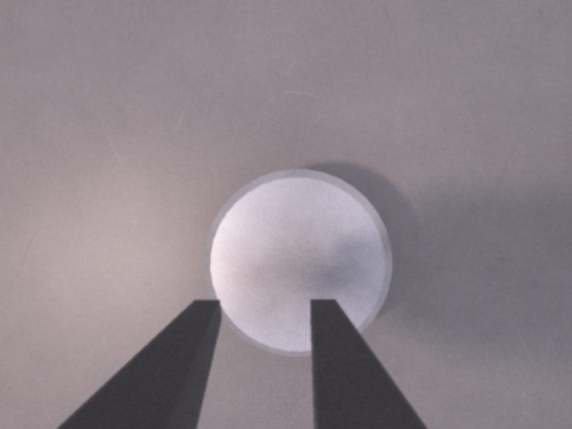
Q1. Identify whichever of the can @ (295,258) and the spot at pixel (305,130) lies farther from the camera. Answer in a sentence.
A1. From the camera's viewpoint, the farther of the can @ (295,258) and the spot at pixel (305,130) is the spot at pixel (305,130).

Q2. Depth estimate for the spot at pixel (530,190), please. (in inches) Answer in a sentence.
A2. The estimated depth of the spot at pixel (530,190) from the camera is 7.9 inches.

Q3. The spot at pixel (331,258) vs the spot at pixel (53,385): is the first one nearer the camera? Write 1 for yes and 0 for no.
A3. 1

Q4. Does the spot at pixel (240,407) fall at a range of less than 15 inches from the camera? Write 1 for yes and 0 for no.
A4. 1

